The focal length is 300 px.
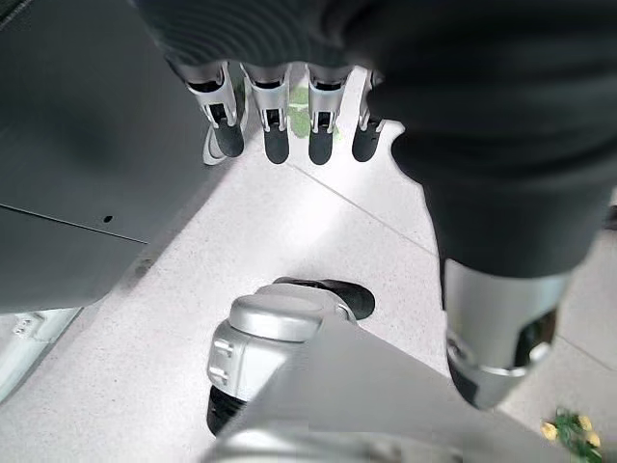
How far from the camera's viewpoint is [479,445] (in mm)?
80

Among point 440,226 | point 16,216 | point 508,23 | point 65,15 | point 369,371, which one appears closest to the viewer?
point 508,23

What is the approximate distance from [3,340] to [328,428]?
26.70 inches

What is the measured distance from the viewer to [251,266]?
0.577 meters

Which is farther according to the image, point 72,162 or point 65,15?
point 72,162

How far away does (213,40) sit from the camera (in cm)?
7.4

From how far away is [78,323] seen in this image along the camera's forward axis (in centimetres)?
53.6

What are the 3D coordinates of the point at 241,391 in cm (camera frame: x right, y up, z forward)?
(-5.0, -9.6, 20.5)

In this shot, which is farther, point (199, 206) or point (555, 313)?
point (199, 206)

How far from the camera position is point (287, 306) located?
0.744ft

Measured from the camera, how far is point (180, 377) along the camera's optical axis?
1.704ft

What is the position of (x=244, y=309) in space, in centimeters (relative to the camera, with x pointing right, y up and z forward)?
(-5.3, -4.5, 22.7)

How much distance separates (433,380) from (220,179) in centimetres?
60.0

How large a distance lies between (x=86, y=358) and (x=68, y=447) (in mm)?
138

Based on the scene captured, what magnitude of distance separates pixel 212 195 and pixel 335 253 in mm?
277

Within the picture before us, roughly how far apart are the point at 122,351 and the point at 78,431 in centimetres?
13.6

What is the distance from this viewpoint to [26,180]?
0.829ft

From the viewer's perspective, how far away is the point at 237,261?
0.578m

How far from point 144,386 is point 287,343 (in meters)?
0.441

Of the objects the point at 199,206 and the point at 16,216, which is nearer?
the point at 16,216

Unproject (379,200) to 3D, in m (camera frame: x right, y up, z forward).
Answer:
(0.134, 0.102, 0.631)

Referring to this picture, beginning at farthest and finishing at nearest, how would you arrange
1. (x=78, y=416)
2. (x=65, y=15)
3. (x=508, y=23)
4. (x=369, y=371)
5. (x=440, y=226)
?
(x=78, y=416), (x=65, y=15), (x=369, y=371), (x=440, y=226), (x=508, y=23)

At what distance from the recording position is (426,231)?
0.615 m
